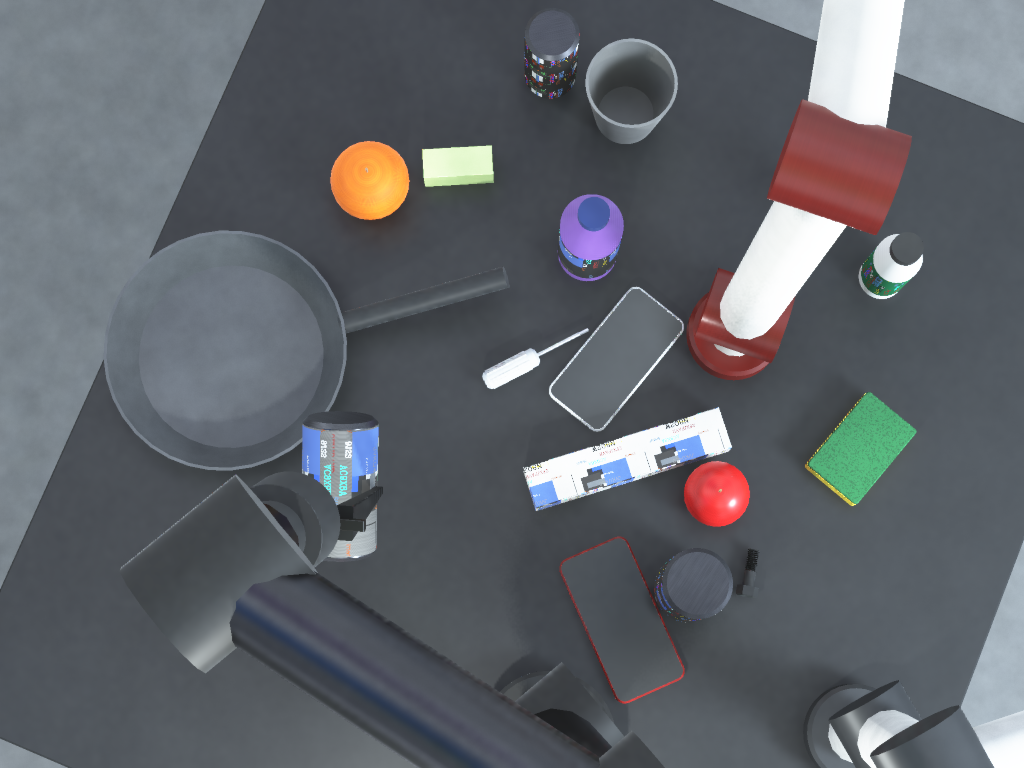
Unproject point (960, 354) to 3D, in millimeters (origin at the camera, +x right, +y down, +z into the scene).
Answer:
(451, -30, 1990)

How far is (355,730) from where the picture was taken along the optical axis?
1937mm

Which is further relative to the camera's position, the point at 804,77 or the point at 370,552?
the point at 804,77

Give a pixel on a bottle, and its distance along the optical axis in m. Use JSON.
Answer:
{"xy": [590, 237], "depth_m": 1.860}

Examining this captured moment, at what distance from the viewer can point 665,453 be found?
1.938 meters

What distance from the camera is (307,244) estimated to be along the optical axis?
200.8 centimetres

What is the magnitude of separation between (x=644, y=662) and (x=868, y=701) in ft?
0.919

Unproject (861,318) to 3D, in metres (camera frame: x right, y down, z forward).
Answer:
(0.353, -0.066, 1.995)

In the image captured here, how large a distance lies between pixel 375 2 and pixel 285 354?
37.9 centimetres

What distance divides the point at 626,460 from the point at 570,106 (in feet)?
1.229

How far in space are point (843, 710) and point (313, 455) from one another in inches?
20.63

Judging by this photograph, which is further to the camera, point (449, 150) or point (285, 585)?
point (449, 150)

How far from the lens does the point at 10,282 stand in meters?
2.924

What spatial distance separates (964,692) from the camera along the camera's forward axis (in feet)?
6.368

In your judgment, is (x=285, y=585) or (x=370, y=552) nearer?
(x=285, y=585)

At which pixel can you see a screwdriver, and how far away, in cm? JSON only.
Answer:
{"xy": [519, 364], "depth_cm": 197.0}

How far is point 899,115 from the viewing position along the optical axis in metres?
2.026

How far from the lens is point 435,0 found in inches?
80.51

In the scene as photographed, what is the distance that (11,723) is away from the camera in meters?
1.939
